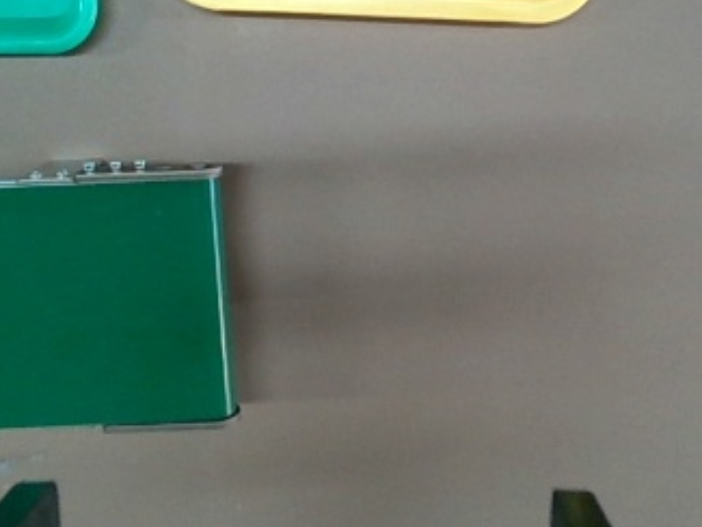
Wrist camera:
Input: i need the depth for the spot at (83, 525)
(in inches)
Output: 24.5
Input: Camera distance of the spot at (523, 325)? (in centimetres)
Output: 57.8
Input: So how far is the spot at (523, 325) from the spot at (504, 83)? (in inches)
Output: 6.6
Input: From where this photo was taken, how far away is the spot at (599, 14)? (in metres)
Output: 0.515
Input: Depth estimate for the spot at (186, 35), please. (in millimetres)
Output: 518
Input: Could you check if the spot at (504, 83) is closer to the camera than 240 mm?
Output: Nope.
